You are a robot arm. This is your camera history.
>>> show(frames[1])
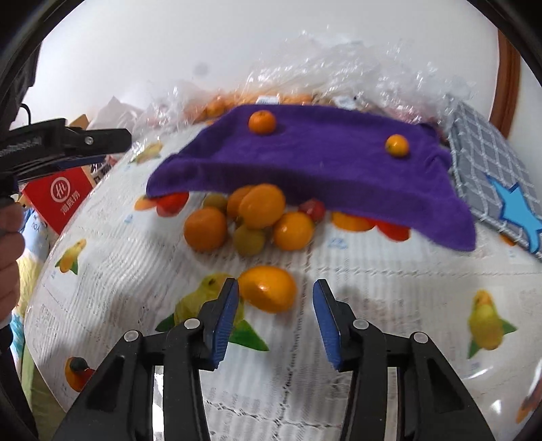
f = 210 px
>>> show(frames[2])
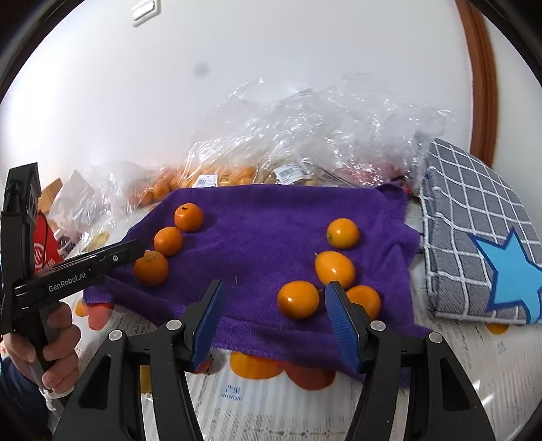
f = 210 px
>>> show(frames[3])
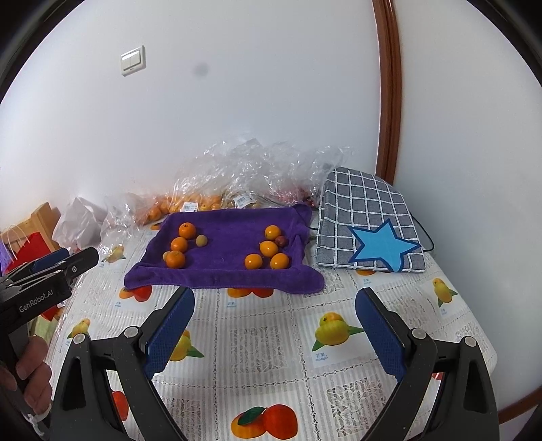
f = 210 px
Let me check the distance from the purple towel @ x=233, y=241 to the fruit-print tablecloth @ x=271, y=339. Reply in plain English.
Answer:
Straight-line distance, the purple towel @ x=233, y=241 to the fruit-print tablecloth @ x=271, y=339: 24.7 centimeters.
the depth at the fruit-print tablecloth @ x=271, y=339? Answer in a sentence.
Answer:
The distance between the camera and the fruit-print tablecloth @ x=271, y=339 comes out to 28.0 centimeters.
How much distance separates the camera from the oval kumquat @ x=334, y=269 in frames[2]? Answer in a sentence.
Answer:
Measured from the camera, the oval kumquat @ x=334, y=269 in frames[2] is 16.9 centimeters away.
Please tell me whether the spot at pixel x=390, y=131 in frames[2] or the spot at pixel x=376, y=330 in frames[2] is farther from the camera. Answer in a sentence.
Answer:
Out of the spot at pixel x=390, y=131 in frames[2] and the spot at pixel x=376, y=330 in frames[2], the one further from the camera is the spot at pixel x=390, y=131 in frames[2].
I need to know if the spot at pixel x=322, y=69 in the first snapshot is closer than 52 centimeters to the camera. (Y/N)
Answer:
Y.
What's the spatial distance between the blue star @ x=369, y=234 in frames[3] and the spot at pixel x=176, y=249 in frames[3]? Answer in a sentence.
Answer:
From the blue star @ x=369, y=234 in frames[3] to the spot at pixel x=176, y=249 in frames[3] it is 42.6 centimeters.
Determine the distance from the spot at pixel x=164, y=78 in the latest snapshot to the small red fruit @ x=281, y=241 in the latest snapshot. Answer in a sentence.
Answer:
The spot at pixel x=164, y=78 in the latest snapshot and the small red fruit @ x=281, y=241 in the latest snapshot are 58.5 centimeters apart.
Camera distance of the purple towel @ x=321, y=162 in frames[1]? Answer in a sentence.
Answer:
The distance between the lens and the purple towel @ x=321, y=162 in frames[1] is 24.5 centimeters.
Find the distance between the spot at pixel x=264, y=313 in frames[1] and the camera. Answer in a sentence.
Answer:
The distance between the lens and the spot at pixel x=264, y=313 in frames[1] is 14.2 centimeters.
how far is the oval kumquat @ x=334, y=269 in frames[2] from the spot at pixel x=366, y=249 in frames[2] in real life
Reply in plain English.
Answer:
Straight-line distance, the spot at pixel x=366, y=249 in frames[2] to the oval kumquat @ x=334, y=269 in frames[2]: 6.4 centimeters.
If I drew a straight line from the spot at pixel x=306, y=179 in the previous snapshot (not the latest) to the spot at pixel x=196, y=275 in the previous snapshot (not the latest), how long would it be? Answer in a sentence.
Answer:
The actual distance between the spot at pixel x=306, y=179 in the previous snapshot (not the latest) and the spot at pixel x=196, y=275 in the previous snapshot (not the latest) is close to 22.0 centimeters.
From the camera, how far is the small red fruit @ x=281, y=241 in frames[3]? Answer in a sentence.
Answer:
From where the picture was taken, the small red fruit @ x=281, y=241 in frames[3] is about 43.3 centimeters away.
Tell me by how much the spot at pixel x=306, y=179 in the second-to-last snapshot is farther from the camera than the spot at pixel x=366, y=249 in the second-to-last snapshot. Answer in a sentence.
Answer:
Seen from the camera, the spot at pixel x=306, y=179 in the second-to-last snapshot lies further off than the spot at pixel x=366, y=249 in the second-to-last snapshot by about 11.5 centimeters.
